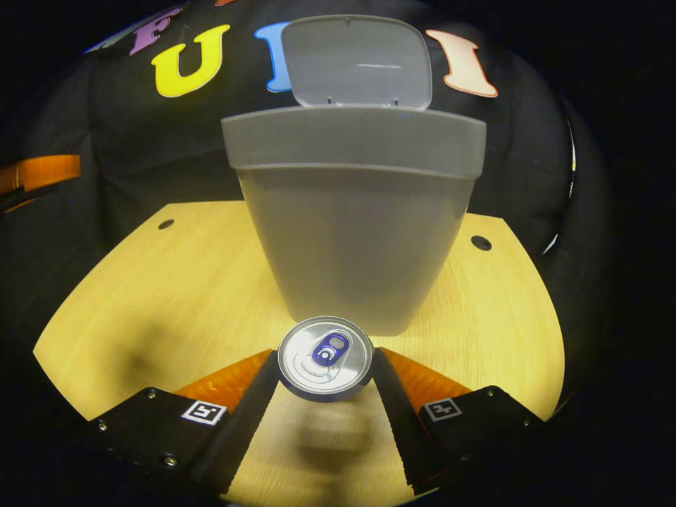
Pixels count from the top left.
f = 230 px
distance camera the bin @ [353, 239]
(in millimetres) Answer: The bin @ [353, 239] sits about 163 mm away.
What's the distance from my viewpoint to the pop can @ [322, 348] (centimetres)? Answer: Around 13.3 cm.
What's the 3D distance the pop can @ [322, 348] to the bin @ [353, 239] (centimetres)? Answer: That's roughly 8.9 cm.
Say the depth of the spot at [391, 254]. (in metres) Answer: I'd estimate 0.169 m.
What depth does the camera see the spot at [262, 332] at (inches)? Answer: Around 11.0 in.
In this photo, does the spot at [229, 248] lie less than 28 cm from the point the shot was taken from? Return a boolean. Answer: False
